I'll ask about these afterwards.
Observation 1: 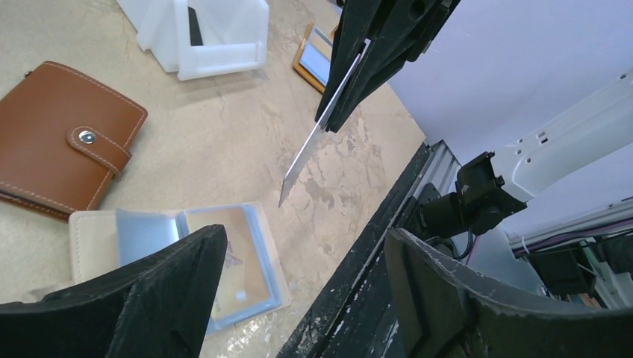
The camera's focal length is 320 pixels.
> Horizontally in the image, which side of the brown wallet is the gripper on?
right
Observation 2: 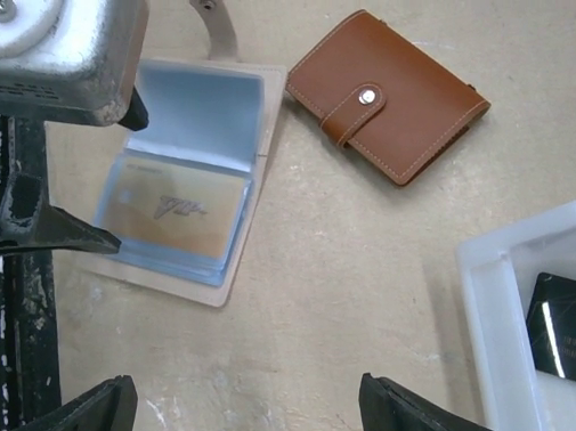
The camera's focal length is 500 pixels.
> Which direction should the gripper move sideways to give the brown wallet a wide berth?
left
